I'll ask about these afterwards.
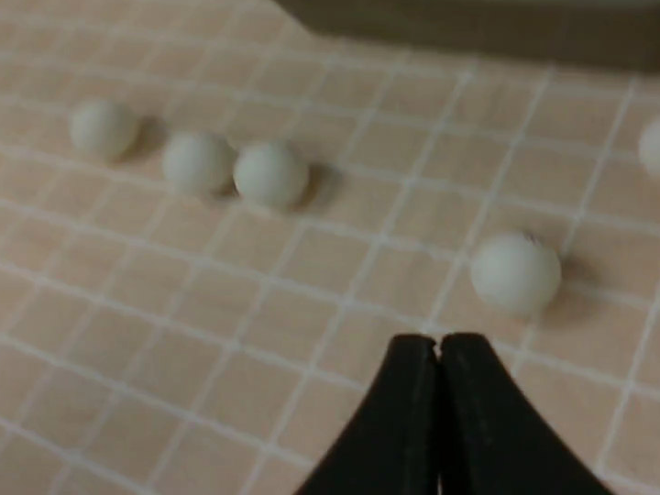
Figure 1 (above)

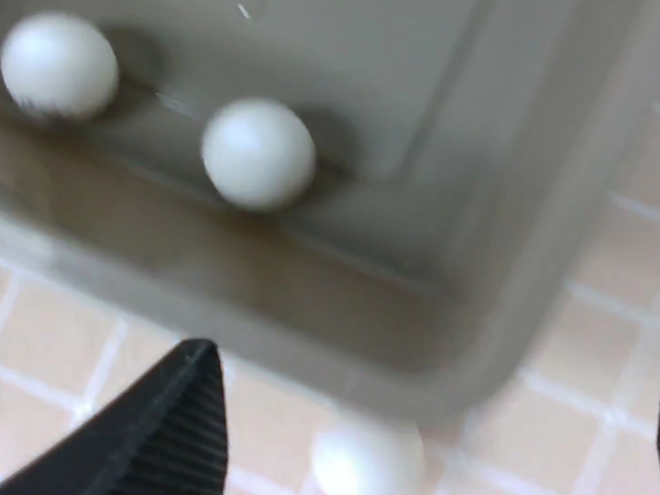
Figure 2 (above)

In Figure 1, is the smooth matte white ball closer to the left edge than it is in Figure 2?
Yes.
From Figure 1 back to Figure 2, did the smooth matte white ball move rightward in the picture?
Yes.
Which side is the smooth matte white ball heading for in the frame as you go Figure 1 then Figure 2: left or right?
Right.
